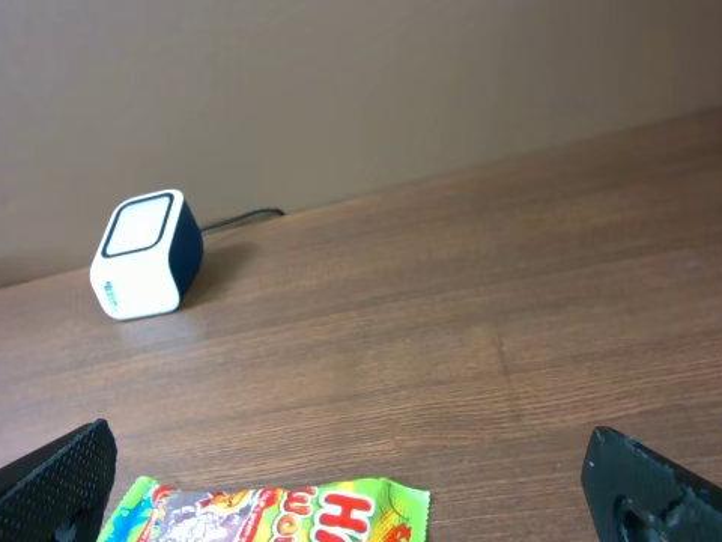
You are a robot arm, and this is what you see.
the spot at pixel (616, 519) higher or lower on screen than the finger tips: Lower
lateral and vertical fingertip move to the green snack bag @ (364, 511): Right 1cm / down 13cm
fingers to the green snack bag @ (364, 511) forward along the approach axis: 9cm
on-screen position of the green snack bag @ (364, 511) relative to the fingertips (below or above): Below
